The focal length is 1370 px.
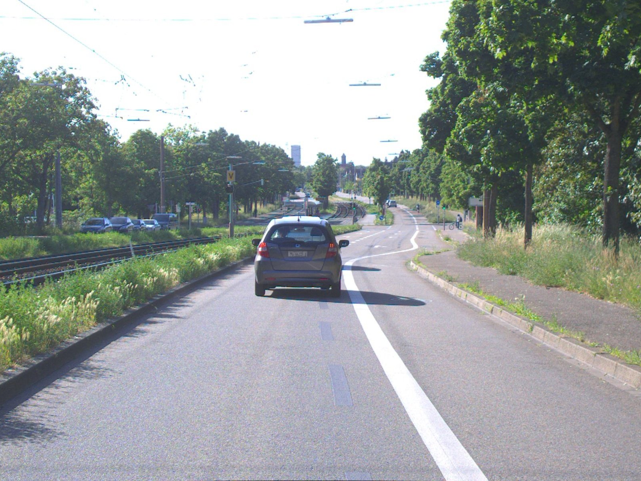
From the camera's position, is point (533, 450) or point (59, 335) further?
point (59, 335)

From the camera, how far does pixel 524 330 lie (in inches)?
758

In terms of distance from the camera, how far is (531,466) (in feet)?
28.4

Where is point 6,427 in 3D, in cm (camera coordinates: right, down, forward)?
(-225, 133, 978)

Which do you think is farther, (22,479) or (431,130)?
(431,130)

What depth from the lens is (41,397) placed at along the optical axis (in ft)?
37.7

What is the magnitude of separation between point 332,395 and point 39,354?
310 cm

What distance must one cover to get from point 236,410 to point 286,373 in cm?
267

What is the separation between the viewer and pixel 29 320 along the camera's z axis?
46.3ft

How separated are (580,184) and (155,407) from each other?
53.3 meters

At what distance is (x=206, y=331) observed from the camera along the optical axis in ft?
59.3

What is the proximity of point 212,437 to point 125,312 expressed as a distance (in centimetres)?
957

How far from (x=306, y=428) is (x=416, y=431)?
31.2 inches

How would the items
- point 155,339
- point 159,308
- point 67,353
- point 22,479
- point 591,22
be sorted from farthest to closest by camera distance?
point 159,308
point 155,339
point 591,22
point 67,353
point 22,479

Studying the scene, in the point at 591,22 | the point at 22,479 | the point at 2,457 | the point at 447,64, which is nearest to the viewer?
the point at 22,479

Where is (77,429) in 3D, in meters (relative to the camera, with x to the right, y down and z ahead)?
(-1.73, 1.33, 9.75)

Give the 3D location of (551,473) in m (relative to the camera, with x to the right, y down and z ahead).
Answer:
(1.41, 1.41, 8.39)

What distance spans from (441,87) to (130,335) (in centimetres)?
3698

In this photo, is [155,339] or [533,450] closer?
[533,450]

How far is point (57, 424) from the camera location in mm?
9917

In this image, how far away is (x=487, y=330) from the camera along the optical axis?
1905 cm

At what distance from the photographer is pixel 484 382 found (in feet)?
42.4

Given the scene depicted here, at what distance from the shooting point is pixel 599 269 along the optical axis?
2514 cm
